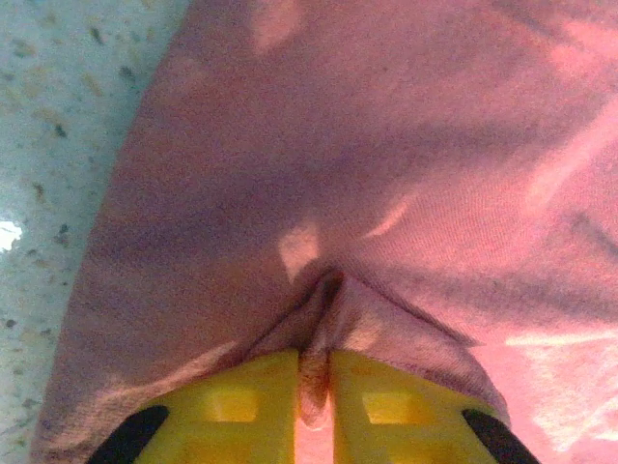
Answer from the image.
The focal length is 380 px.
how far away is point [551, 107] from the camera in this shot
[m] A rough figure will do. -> 0.09 meters.
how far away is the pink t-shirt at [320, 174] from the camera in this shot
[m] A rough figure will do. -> 0.07 meters.
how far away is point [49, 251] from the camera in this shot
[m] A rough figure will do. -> 0.07 meters.
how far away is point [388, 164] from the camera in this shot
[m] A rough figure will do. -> 0.08 meters.
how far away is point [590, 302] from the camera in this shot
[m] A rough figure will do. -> 0.11 meters.
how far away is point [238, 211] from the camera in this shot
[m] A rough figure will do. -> 0.07 meters.
